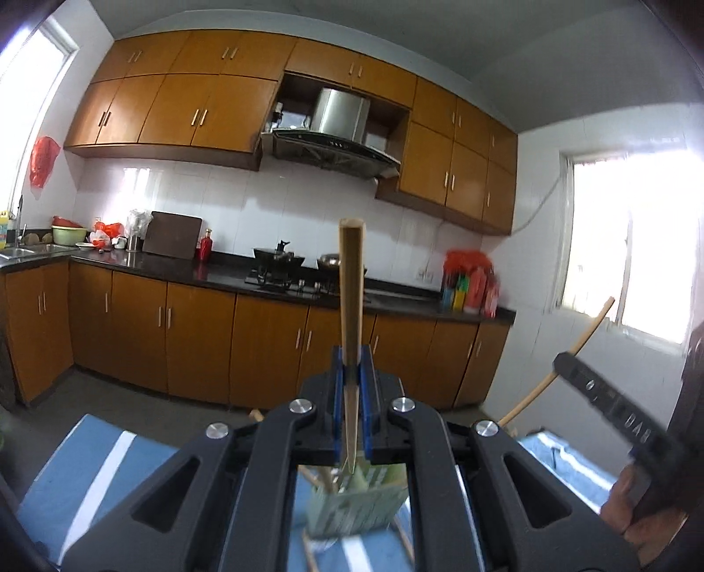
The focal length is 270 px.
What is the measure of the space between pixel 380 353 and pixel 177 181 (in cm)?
180.6

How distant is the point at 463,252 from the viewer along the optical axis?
215.9cm

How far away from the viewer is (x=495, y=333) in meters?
1.794

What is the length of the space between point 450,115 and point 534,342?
179.0cm

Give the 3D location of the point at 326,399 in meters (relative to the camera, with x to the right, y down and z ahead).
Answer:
(-0.008, 0.037, 0.084)

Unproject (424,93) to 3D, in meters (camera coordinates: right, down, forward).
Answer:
(0.539, -1.420, 1.550)

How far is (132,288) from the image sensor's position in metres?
1.075

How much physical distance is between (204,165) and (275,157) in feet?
1.716

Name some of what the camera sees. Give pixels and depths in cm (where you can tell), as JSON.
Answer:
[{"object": "pale green utensil basket", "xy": [357, 506], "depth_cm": 25.3}, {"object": "blue striped tabletop", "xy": [101, 475]}]

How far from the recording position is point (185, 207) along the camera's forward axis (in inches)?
62.41

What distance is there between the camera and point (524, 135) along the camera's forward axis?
178.9 centimetres

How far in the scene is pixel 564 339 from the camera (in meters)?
1.369

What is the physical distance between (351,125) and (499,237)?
60.83 inches

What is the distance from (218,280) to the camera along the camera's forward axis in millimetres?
1278

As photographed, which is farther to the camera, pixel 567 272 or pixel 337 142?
pixel 567 272

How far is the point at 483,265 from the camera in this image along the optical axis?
202.1 cm

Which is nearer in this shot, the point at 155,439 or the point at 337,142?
the point at 155,439

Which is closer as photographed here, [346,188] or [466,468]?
[466,468]
